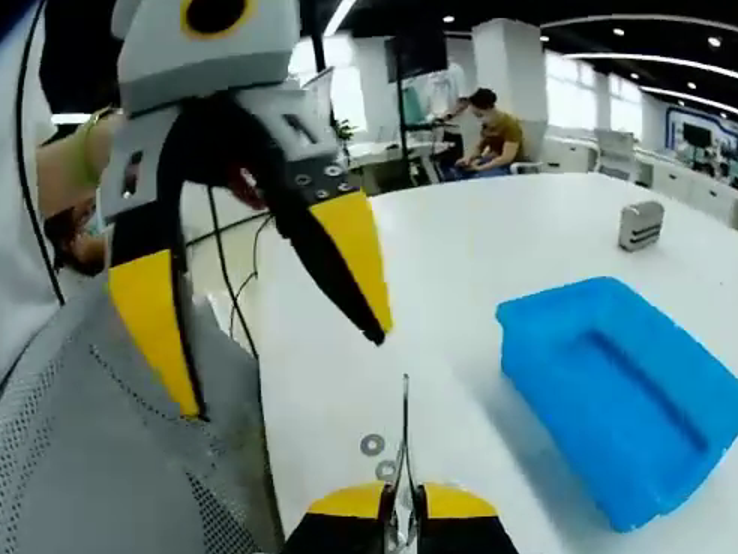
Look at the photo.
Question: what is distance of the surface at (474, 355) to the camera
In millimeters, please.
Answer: 231

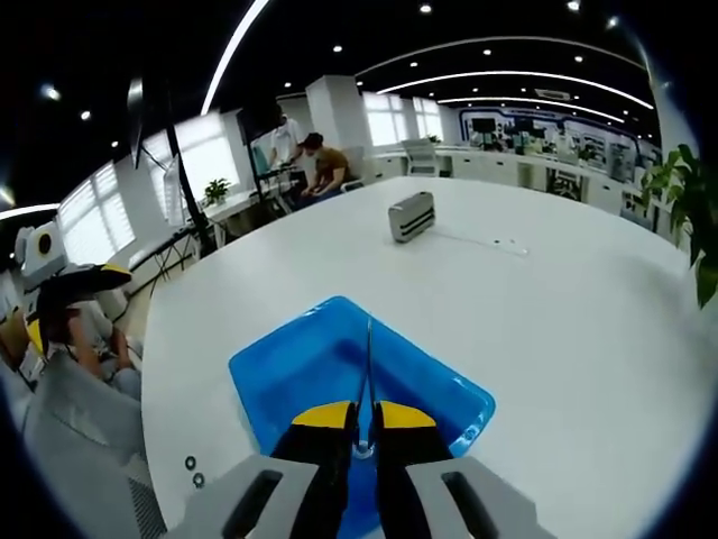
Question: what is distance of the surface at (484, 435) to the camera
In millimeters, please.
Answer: 133

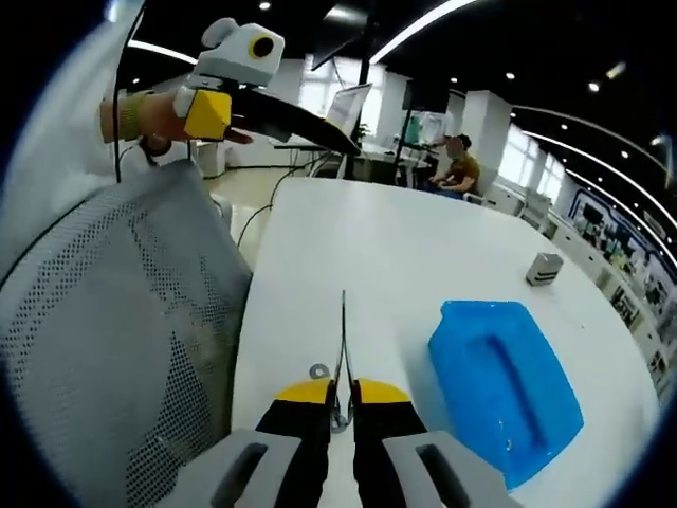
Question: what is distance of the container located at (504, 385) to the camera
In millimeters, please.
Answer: 159

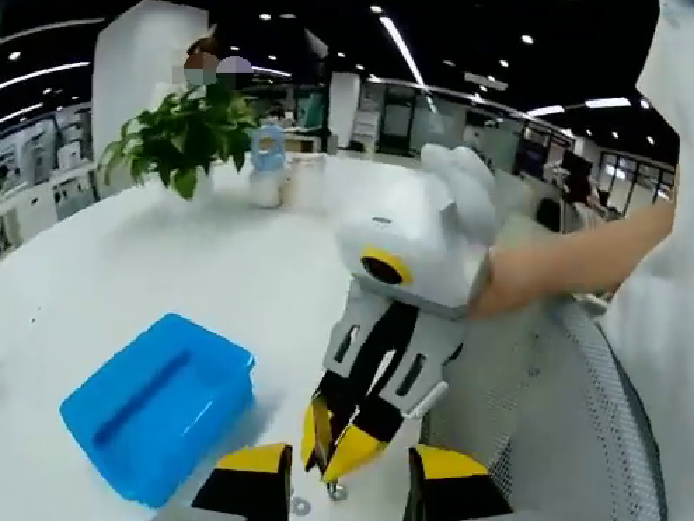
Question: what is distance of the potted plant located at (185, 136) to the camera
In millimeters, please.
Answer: 489

